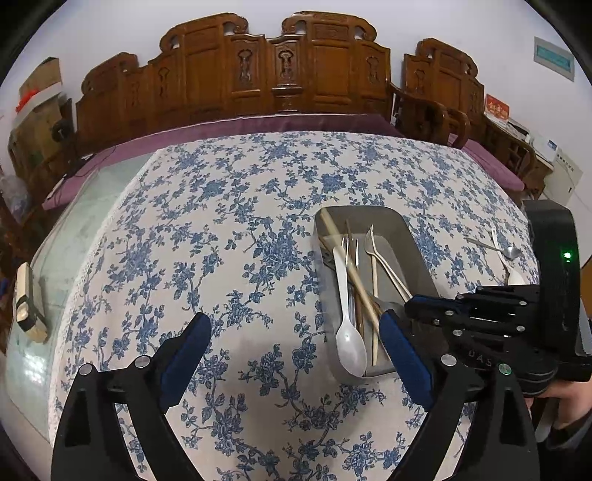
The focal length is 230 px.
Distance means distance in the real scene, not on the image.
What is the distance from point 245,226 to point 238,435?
279mm

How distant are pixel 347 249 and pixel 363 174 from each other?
229mm

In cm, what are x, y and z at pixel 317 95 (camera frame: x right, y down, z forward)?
(11.8, -84.1, 101.1)

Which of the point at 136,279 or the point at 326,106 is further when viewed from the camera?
the point at 326,106

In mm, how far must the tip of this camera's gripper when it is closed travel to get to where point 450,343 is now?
106

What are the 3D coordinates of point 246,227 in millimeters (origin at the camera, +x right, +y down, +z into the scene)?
(-74, -36, 337)

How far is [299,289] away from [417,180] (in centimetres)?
38.2

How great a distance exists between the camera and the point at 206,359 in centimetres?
21.0

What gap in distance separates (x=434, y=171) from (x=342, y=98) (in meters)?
0.838

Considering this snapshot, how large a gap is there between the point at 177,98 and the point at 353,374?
1430 millimetres

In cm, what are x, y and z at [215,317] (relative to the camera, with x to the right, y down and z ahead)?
(-9.2, 7.6, 24.3)

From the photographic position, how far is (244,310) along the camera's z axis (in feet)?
0.827

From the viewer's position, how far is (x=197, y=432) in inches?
6.21

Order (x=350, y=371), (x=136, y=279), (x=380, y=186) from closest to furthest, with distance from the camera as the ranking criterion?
(x=350, y=371), (x=136, y=279), (x=380, y=186)

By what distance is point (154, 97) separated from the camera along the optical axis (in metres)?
0.905

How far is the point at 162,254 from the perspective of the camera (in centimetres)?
30.3

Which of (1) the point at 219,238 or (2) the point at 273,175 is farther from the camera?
(2) the point at 273,175

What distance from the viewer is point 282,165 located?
45.8cm

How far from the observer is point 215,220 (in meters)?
0.348

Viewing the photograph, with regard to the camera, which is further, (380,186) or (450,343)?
(380,186)

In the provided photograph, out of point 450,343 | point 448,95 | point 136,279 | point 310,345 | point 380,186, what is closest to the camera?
point 450,343

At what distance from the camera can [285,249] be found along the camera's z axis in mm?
311

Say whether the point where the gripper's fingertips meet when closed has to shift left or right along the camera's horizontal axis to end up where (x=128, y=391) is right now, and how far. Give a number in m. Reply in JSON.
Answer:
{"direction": "left", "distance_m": 0.057}

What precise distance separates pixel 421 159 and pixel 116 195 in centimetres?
79.9

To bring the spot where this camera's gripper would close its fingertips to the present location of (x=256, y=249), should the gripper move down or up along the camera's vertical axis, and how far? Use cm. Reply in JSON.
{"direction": "up", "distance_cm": 3.7}

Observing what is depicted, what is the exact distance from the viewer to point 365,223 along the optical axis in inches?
12.22

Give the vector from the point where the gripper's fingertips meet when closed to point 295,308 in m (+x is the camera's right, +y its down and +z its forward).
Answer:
(0.000, 0.030, 0.124)
